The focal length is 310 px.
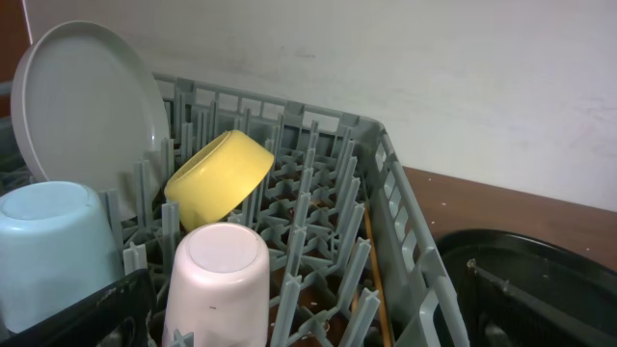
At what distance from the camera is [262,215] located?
0.38 metres

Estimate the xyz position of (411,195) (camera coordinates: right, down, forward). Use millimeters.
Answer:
(105, 22, 324)

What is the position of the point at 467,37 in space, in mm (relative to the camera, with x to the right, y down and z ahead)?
(266, -232, 524)

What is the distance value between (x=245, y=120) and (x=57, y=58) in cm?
28.2

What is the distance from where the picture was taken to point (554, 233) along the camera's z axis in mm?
523

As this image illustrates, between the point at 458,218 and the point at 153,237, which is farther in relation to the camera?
the point at 458,218

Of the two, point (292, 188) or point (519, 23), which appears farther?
point (519, 23)

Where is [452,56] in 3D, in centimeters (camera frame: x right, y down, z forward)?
(24.9, -20.4, 54.0)

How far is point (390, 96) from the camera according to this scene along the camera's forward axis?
1.910 feet

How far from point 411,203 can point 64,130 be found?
324mm

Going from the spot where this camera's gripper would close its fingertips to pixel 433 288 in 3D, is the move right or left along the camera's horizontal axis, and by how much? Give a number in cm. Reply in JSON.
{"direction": "right", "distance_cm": 9.2}

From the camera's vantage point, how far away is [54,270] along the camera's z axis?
0.19m

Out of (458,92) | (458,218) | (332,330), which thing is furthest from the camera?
(458,92)

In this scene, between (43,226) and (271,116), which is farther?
(271,116)

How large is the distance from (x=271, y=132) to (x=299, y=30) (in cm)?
18.8

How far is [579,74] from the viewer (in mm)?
537

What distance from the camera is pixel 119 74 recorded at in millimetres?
332

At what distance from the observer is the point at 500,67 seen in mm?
543

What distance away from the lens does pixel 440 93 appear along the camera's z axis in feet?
1.88

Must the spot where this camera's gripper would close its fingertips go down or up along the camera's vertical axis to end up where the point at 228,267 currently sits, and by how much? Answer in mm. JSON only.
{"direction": "down", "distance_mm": 22}

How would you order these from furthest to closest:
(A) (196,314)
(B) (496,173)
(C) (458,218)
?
(B) (496,173) → (C) (458,218) → (A) (196,314)

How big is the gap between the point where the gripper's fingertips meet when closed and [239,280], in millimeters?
102

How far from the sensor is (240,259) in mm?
193

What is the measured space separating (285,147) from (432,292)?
37.8 cm

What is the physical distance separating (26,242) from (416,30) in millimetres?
565

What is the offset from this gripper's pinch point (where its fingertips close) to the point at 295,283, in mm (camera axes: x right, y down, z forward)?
(-8, 37, 106)

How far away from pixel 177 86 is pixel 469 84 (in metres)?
0.51
